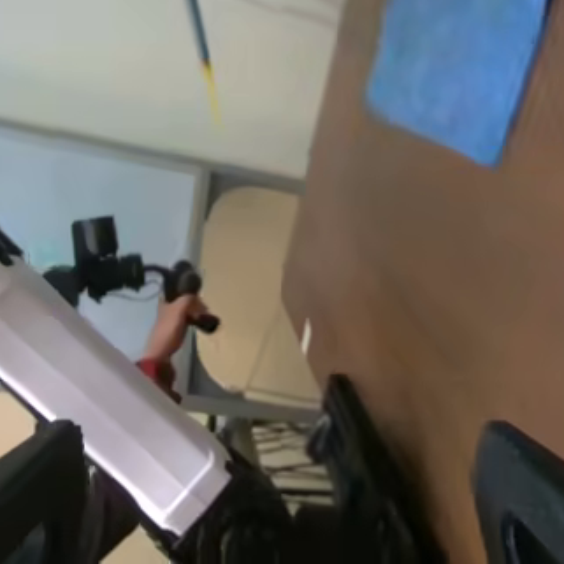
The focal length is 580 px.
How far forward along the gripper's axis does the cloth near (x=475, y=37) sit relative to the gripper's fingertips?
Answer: The cloth near (x=475, y=37): 40.2 centimetres.
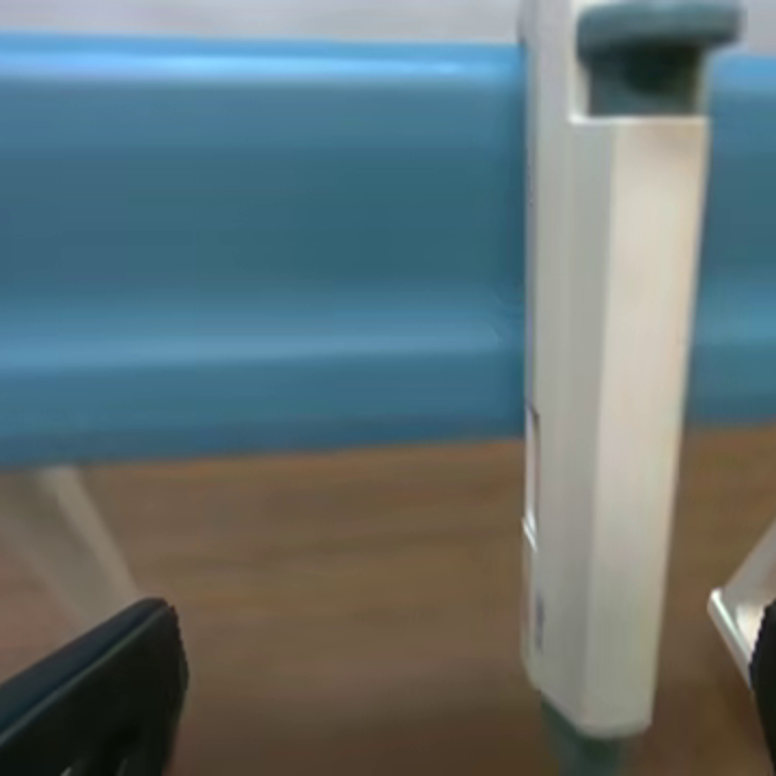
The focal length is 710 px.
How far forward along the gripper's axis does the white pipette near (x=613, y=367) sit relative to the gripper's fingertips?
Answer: The white pipette near (x=613, y=367): 3.0 centimetres.
